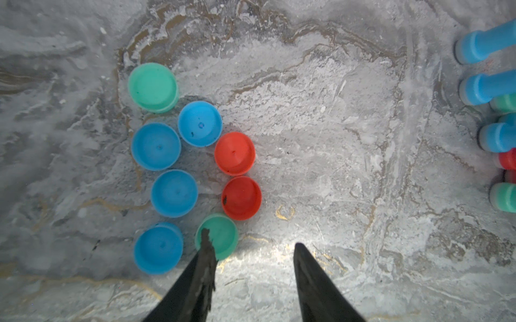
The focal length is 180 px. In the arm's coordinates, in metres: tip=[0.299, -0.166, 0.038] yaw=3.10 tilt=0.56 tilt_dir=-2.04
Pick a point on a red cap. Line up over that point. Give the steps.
Red cap: pixel (240, 200)
Going straight down, the gripper lands at: (243, 231)
Gap right in the image ≈ -0.003 m
Gap up in the image ≈ 0.021 m
Image right, in the arm's axes = (cos(yaw), sin(yaw)) = (cos(3.10), sin(3.10)) = (-0.999, 0.042)
Image up, in the arm's axes = (-sin(yaw), cos(yaw)) = (-0.042, -0.999)
Move = gap right * image right + gap up * image up = -0.003 * (-0.999, 0.042) + 0.021 * (-0.042, -0.999) = (0.002, -0.021) m
New position = tip + move = (0.299, -0.166) + (0.002, -0.021) = (0.301, -0.187) m
Length of the move = sqrt(0.002^2 + (-0.021)^2) = 0.021 m
Lined up before the move (within 0.02 m)? 0.021 >= 0.02, so no
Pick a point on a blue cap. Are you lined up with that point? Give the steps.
Blue cap: pixel (158, 247)
Going straight down, the gripper lands at: (243, 231)
Gap right in the image ≈ -0.052 m
Gap up in the image ≈ -0.002 m
Image right, in the arm's axes = (cos(yaw), sin(yaw)) = (cos(3.10), sin(3.10)) = (-0.999, 0.042)
Image up, in the arm's axes = (-sin(yaw), cos(yaw)) = (-0.042, -0.999)
Move = gap right * image right + gap up * image up = -0.052 * (-0.999, 0.042) + (-0.002) * (-0.042, -0.999) = (0.052, 0.000) m
New position = tip + move = (0.299, -0.166) + (0.052, 0.000) = (0.351, -0.166) m
Length of the move = sqrt(0.052^2 + 0.000^2) = 0.052 m
Lined up (within 0.02 m)? 0.052 >= 0.02, so no
